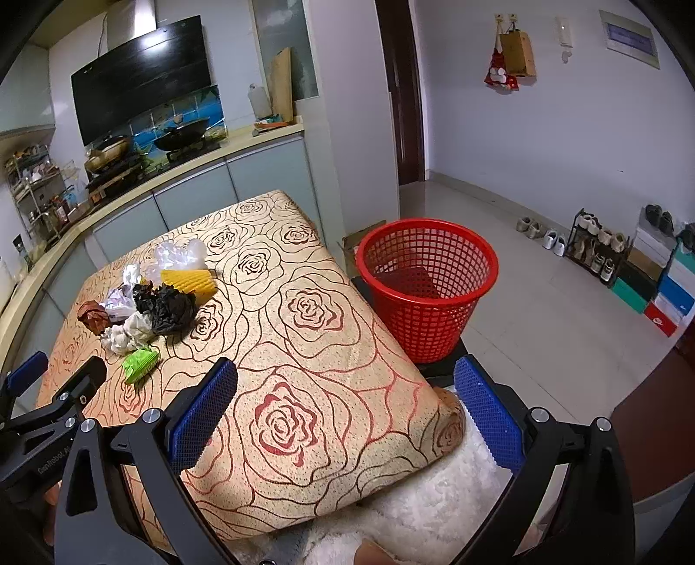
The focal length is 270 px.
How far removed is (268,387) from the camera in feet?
0.76

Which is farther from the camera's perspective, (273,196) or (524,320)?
(524,320)

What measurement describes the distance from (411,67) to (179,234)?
2253mm

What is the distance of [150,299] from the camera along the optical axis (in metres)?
0.28

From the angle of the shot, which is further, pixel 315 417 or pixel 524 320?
pixel 524 320

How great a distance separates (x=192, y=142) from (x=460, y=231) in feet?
4.36

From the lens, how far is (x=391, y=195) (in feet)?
4.01

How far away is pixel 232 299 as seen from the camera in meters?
0.34

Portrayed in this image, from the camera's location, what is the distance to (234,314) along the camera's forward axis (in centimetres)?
31.6

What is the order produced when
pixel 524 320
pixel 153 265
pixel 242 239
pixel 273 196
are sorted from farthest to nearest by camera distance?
pixel 524 320 → pixel 273 196 → pixel 242 239 → pixel 153 265

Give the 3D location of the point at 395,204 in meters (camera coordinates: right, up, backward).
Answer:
(0.245, 0.399, -1.262)

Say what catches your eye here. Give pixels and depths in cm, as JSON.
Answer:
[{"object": "red basket", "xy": [428, 283], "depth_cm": 49.6}]

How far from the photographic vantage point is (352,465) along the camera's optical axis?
0.17 meters

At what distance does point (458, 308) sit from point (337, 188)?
902 millimetres

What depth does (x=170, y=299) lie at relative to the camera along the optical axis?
26.9 cm

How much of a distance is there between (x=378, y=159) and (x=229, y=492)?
119.5 cm

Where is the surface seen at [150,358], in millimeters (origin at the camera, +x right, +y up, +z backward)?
(-234, -88, -250)

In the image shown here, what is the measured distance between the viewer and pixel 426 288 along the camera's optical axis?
0.51 meters
